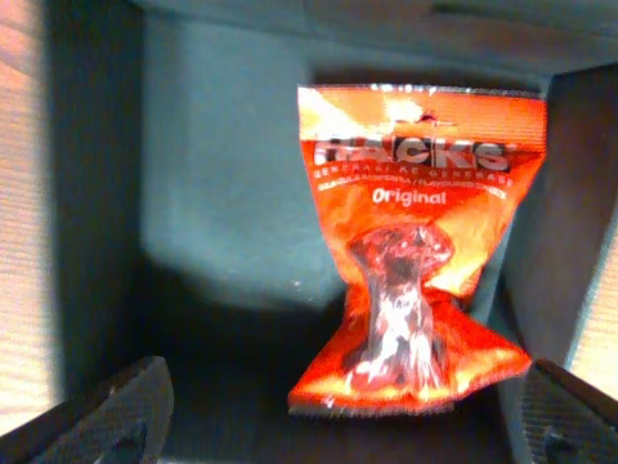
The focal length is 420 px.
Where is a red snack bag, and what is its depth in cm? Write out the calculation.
Pixel: (424, 155)
Edges: (412, 413), (423, 88)
Apparent span = √((423 - 412)² + (413 - 88)²) = 325 px
True span ≈ 14.2 cm
Distance from the camera = focal length × true span / apparent span = 420 × 14.2 / 325 = 18.4 cm
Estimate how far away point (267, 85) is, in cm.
19.9
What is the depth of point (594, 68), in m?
0.160
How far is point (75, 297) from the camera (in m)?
0.156
